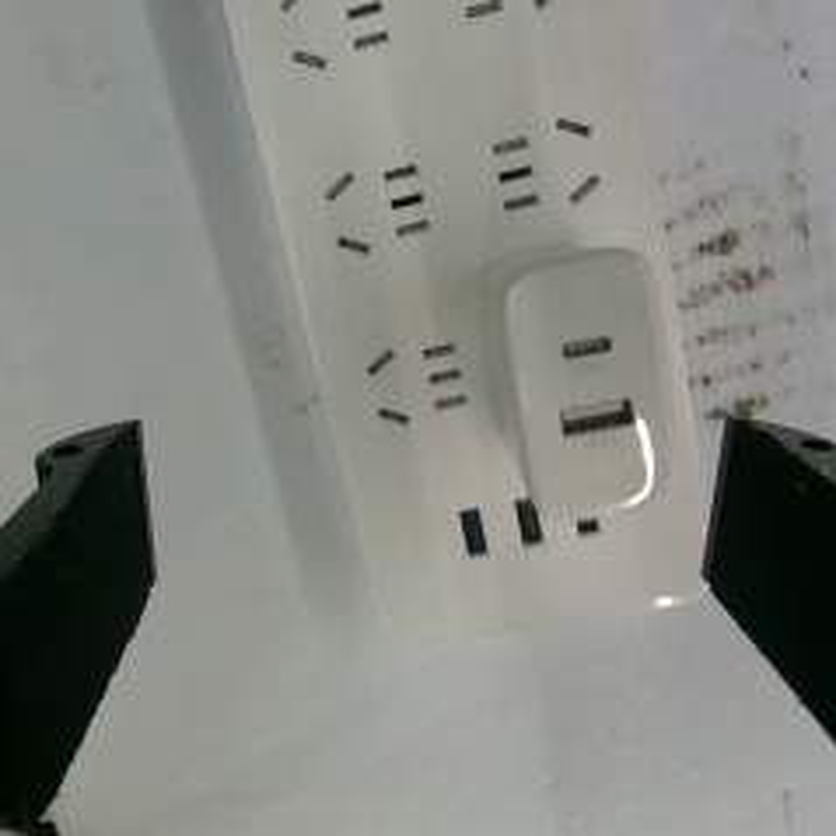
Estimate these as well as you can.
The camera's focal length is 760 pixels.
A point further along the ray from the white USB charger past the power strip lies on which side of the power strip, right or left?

Left

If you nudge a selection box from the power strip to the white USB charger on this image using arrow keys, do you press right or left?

Right

